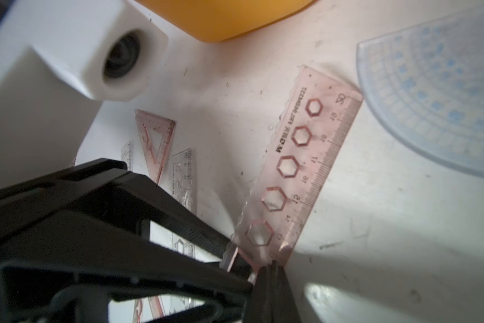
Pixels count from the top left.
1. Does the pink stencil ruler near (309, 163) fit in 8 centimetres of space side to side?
yes
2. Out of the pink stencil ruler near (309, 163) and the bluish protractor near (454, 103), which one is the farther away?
pink stencil ruler
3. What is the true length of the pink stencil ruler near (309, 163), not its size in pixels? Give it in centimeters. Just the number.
10.0
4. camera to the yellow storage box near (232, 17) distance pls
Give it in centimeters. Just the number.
11.2
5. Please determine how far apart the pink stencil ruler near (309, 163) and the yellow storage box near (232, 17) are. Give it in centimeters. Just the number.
9.3
